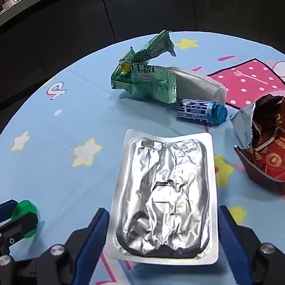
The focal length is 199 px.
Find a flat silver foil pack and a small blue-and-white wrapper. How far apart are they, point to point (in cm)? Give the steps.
Flat silver foil pack: pixel (166, 192), depth ~ 11.9 cm
Small blue-and-white wrapper: pixel (201, 110), depth ~ 18.1 cm
Difference across the image ~ 7.5 cm
Depth difference = 18.1 - 11.9 = 6.2 cm
Total distance = sqrt(difference across the image**2 + depth difference**2) = sqrt(7.5**2 + 6.2**2) = 9.7 cm
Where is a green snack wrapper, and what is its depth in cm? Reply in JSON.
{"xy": [145, 77], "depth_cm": 19.1}
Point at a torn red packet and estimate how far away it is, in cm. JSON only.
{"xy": [274, 151], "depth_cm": 15.2}
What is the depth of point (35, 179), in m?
0.19
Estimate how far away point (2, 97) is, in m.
0.70
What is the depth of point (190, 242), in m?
0.10
